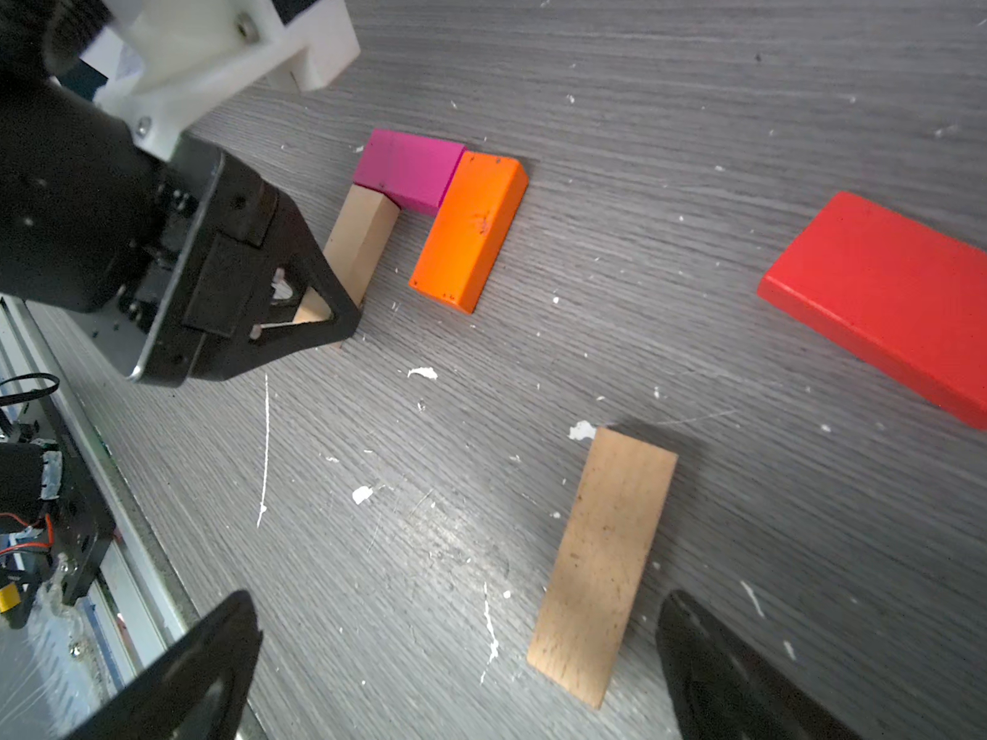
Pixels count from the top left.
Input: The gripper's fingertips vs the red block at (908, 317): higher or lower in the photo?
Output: Lower.
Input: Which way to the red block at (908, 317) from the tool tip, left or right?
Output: Right.
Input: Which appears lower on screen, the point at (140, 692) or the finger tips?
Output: The point at (140, 692).
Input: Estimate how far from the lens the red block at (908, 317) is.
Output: Approximately 4.1 inches.
